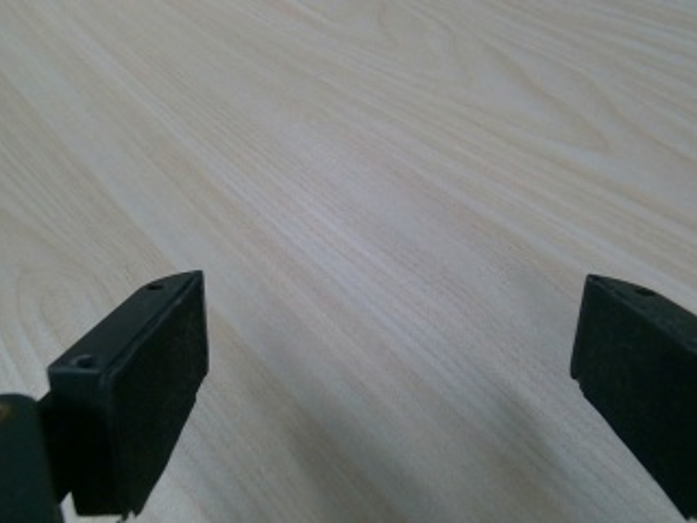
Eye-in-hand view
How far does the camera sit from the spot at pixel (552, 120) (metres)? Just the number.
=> 0.171
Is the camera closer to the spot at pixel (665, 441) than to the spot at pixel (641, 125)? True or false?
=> true
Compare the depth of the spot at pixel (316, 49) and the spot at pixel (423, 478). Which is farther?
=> spot at pixel (316, 49)
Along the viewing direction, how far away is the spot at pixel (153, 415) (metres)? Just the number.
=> 0.072
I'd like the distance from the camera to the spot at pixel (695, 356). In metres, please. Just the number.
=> 0.066
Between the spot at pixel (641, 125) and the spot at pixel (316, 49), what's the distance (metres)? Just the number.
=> 0.129
